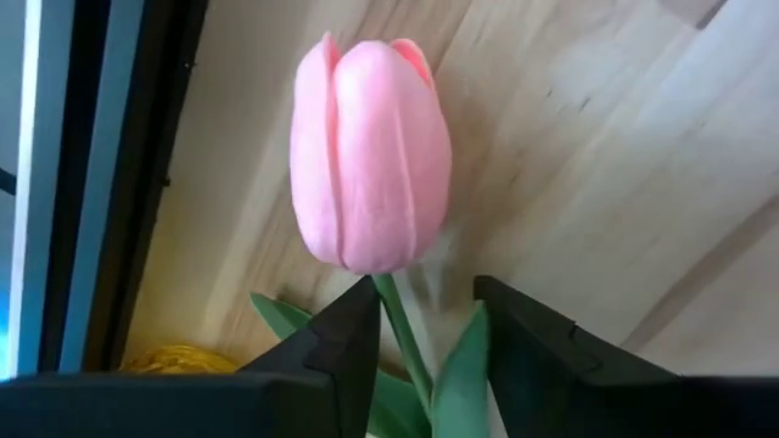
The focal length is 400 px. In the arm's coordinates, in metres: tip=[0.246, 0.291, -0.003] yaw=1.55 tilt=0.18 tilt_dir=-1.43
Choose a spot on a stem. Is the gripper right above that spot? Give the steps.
Stem: pixel (392, 298)
Spot straight below the gripper: (430, 287)
Gap right in the picture: about -0.008 m
Gap up in the picture: about 0.004 m
Picture right, in the arm's axes = (cos(yaw), sin(yaw)) = (cos(1.55), sin(1.55)) = (0.021, 1.000)
Picture up, in the arm's axes = (-sin(yaw), cos(yaw)) = (-1.000, 0.021)
Move = gap right * picture right + gap up * picture up = -0.008 * (0.021, 1.000) + 0.004 * (-1.000, 0.021) = (-0.004, -0.008) m
Goal = tip + move = (0.246, 0.291) + (-0.004, -0.008) = (0.242, 0.283) m
Length of the move = sqrt((-0.004)^2 + (-0.008)^2) = 0.009 m
Lined up (within 0.02 m)? 0.009 < 0.02, so yes
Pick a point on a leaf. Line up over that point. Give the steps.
Leaf: pixel (463, 366)
Spot straight below the gripper: (430, 287)
Gap right in the picture: about 0.010 m
Gap up in the picture: about -0.010 m
Picture right, in the arm's axes = (cos(yaw), sin(yaw)) = (cos(1.55), sin(1.55)) = (0.021, 1.000)
Picture up, in the arm's axes = (-sin(yaw), cos(yaw)) = (-1.000, 0.021)
Move = gap right * picture right + gap up * picture up = 0.010 * (0.021, 1.000) + (-0.010) * (-1.000, 0.021) = (0.010, 0.010) m
Goal = tip + move = (0.246, 0.291) + (0.010, 0.010) = (0.256, 0.301) m
Length of the move = sqrt(0.010^2 + 0.010^2) = 0.014 m
Lined up to begin with (within 0.02 m)? 0.014 < 0.02, so yes
